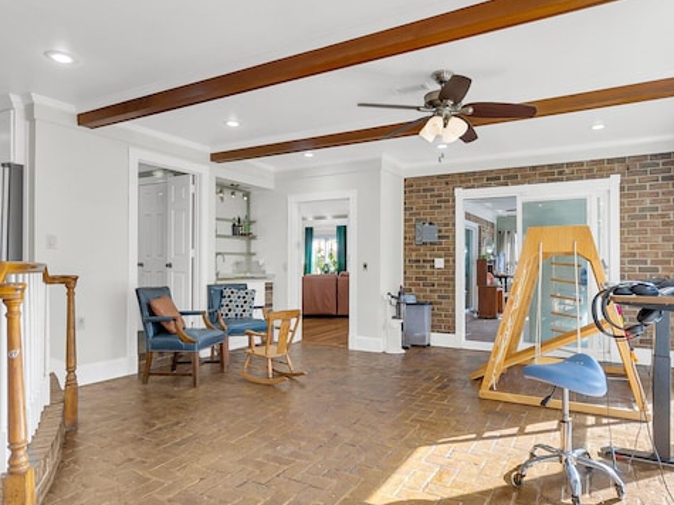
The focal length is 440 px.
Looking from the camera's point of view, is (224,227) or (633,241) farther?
(224,227)

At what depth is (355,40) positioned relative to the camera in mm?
2611

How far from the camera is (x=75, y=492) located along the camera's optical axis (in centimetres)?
227

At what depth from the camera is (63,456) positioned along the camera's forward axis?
2.70 metres

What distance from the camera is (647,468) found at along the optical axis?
2.35 meters

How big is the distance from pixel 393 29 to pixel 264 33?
2.58ft

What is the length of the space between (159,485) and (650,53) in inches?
153

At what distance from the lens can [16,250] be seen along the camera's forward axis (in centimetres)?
400

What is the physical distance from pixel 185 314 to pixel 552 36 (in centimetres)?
405

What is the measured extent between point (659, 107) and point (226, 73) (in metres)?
3.64

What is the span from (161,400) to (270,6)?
3.06 meters

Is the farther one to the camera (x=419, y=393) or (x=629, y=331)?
(x=419, y=393)

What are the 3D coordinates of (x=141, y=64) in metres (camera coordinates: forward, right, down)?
(3.16, -1.36, -1.32)

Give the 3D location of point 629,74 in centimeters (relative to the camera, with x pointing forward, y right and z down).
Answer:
(301, 213, -129)

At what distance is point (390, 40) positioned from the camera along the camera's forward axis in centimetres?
248

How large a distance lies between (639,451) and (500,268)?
8.96 meters

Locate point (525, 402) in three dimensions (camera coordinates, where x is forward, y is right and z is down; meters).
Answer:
(3.46, 1.55, 1.22)

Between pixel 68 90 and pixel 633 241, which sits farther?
pixel 633 241

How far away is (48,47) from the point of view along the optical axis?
116 inches

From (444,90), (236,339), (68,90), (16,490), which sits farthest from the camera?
(236,339)

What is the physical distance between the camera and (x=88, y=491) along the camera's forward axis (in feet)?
7.48

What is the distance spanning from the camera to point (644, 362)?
4.66 m

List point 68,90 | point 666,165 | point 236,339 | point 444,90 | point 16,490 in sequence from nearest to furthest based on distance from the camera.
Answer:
point 16,490
point 444,90
point 68,90
point 666,165
point 236,339
